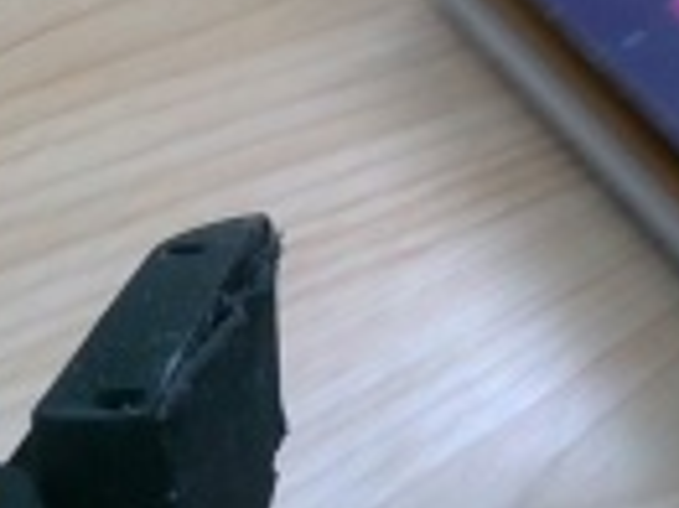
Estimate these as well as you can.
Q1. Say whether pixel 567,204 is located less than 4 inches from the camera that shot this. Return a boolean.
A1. False

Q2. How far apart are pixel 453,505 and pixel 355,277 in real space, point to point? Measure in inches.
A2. Around 1.6 inches.

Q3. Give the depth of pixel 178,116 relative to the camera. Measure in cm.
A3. Around 19.9 centimetres.

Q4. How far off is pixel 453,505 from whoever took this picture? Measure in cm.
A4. Around 15.2 centimetres.

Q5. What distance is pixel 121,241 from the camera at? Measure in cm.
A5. Around 18.2 centimetres.

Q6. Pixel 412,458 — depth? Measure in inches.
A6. Around 6.1 inches.

